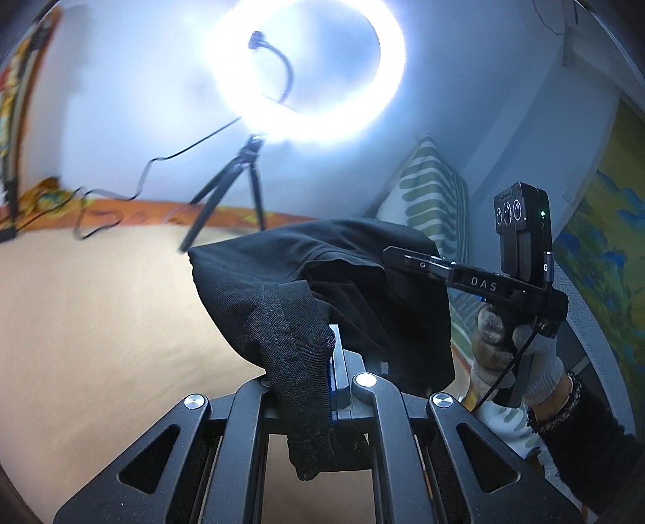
Prompt: What's the distance from my viewpoint to pixel (230,82) in millimeters?
Response: It's 239 mm away.

Prompt: Which of pixel (491,244) or pixel (265,177) is the shorter distance from the camera?
Response: That's pixel (265,177).

Prompt: From where the camera is, is pixel (489,319) the more distant one compared to pixel (172,255)? Answer yes or no.
Response: no

Prompt: Check: pixel (349,381) nearer than 130 mm to camera? Answer yes or no.
Response: yes

Prompt: Please tell me the depth of pixel (302,411) as seen from the camera. Answer in millimeters.
Response: Looks like 67 mm.

